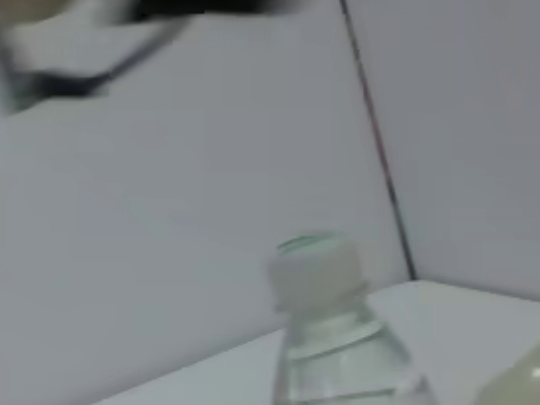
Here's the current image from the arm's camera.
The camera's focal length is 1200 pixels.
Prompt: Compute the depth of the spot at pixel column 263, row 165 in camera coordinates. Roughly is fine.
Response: 0.97 meters.

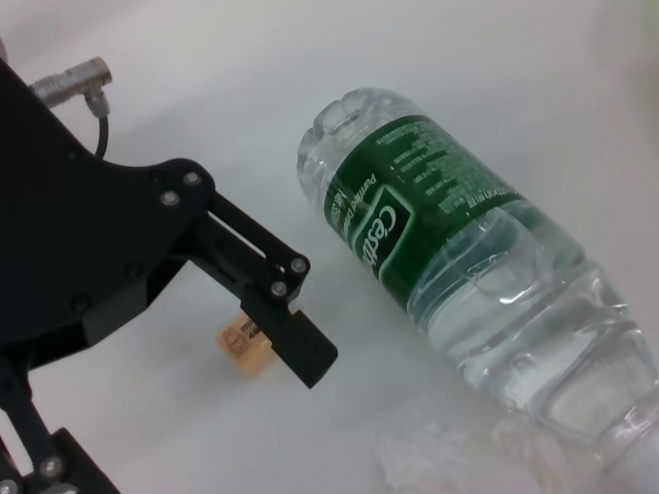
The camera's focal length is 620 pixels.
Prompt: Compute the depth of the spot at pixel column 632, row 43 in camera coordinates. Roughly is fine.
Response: 0.30 meters.

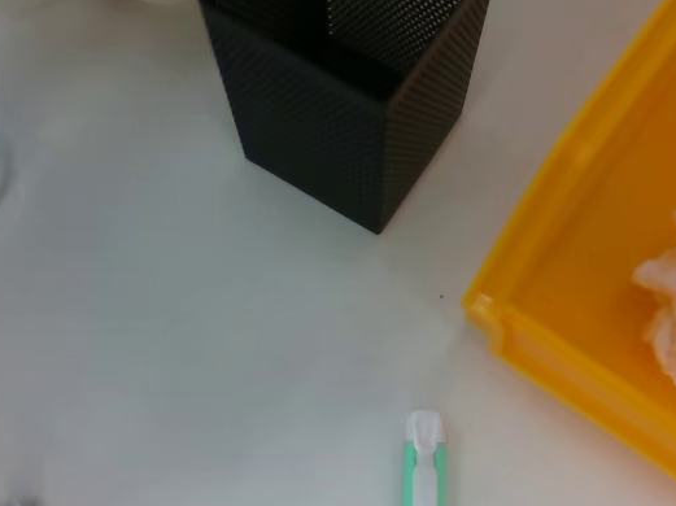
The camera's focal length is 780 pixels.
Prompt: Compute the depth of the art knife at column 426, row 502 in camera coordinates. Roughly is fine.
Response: 0.29 meters.

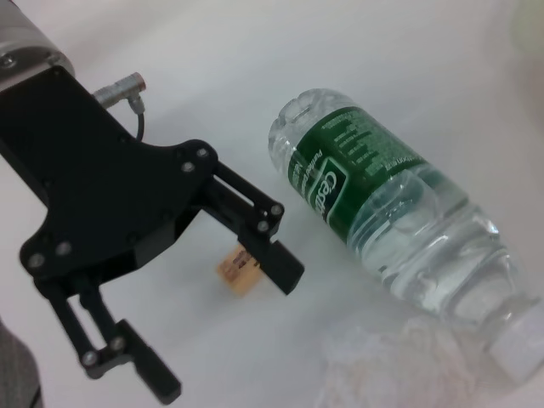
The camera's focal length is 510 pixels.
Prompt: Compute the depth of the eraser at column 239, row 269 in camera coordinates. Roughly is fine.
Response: 0.30 meters.

